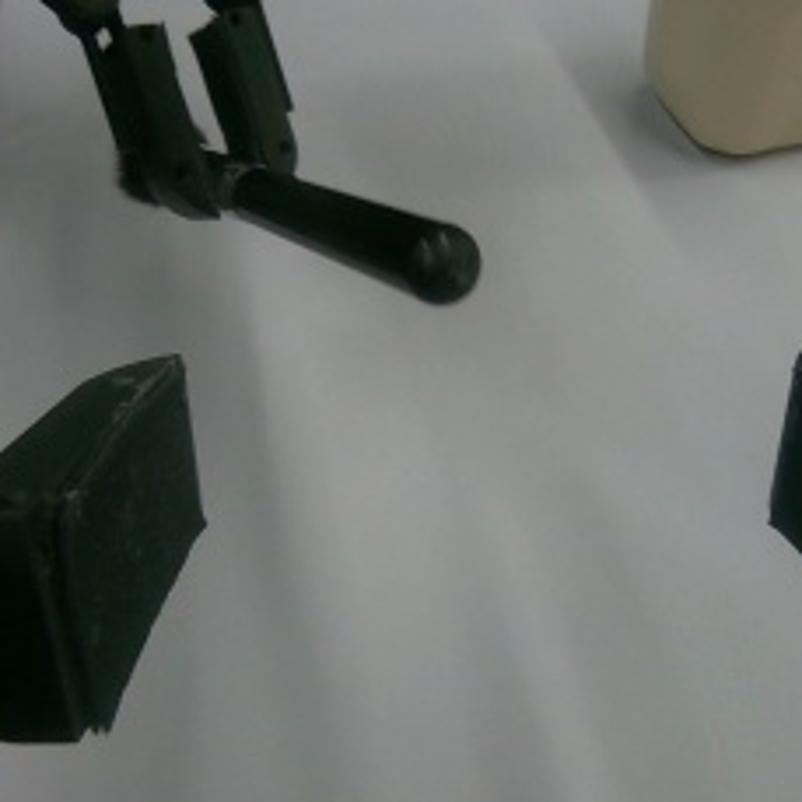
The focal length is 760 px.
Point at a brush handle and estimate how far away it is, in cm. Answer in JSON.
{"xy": [415, 253], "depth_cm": 10.8}
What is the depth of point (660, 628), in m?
0.201
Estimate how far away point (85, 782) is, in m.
0.189
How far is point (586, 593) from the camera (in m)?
0.208
